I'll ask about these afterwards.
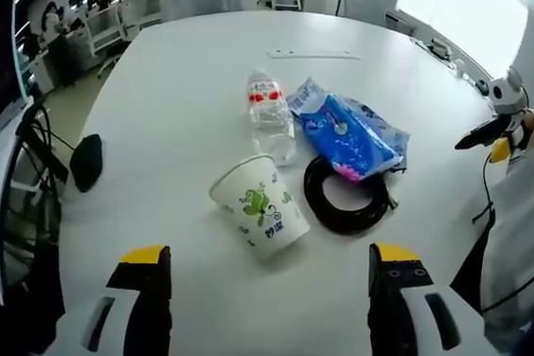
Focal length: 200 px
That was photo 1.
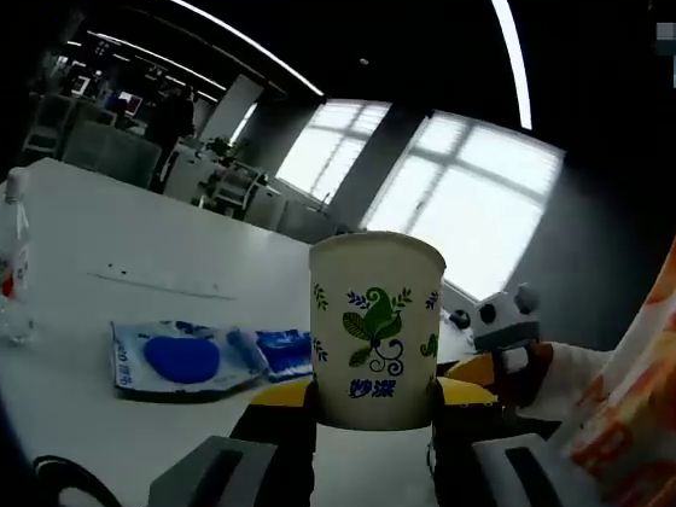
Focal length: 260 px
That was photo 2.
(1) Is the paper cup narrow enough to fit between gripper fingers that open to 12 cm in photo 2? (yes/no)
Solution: Yes.
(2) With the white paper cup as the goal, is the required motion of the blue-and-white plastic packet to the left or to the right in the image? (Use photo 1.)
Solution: Left.
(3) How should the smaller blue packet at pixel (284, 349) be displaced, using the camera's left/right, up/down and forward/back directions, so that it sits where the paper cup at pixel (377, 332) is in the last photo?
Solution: Right: 14.6 cm, up: 10.3 cm, back: 28.2 cm.
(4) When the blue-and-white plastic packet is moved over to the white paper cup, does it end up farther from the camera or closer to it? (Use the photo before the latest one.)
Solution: Closer.
